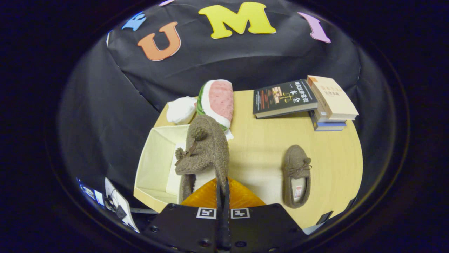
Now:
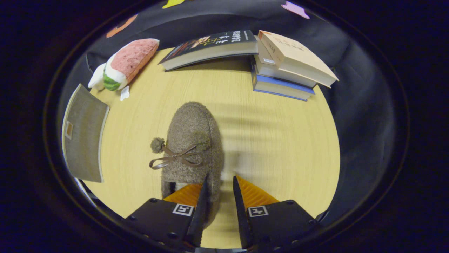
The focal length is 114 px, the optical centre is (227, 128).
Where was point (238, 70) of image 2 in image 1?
[303, 116]
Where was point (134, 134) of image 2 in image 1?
[252, 165]
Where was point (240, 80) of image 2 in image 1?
[306, 124]
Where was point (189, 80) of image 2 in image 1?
[279, 127]
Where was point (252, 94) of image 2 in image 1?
[314, 134]
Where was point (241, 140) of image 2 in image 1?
[315, 160]
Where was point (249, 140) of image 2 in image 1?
[318, 159]
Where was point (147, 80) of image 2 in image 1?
[241, 125]
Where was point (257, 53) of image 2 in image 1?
[316, 108]
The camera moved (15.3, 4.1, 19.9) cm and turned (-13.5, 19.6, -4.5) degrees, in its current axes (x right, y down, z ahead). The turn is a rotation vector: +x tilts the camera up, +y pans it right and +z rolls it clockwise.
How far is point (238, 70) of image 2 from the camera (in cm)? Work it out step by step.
Same point in image 1: (303, 116)
Lens distortion: too large to triangulate
Estimated depth ≈ 27.6 cm
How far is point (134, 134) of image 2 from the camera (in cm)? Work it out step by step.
Same point in image 1: (252, 165)
Lens distortion: too large to triangulate
Estimated depth ≈ 18.9 cm
